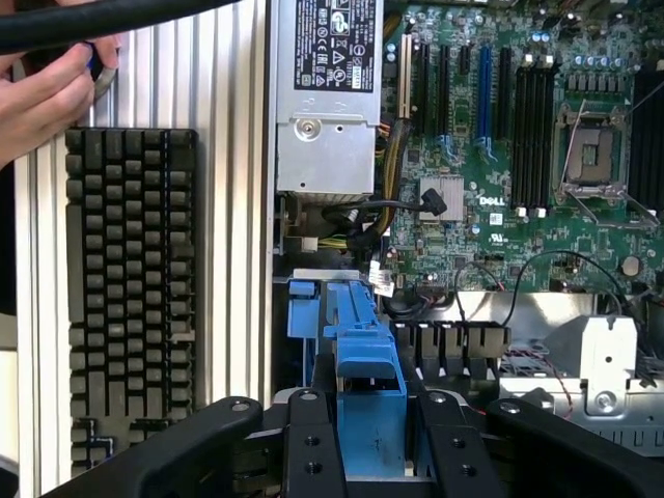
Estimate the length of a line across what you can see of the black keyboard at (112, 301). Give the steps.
Physical size ≈ 12.1 cm
Edge pixels: (68, 301), (194, 301)
Apparent size = 194 - 68 = 126 px
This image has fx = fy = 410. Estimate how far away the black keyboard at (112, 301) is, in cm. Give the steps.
Depth = focal length * physical size / apparent size = 410 * 12.1 / 126 = 39.4 cm
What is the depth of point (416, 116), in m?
0.404
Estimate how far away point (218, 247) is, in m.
0.425
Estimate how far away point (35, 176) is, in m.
0.417
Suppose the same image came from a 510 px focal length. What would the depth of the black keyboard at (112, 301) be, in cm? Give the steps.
Depth = focal length * physical size / apparent size = 510 * 12.1 / 126 = 49.0 cm
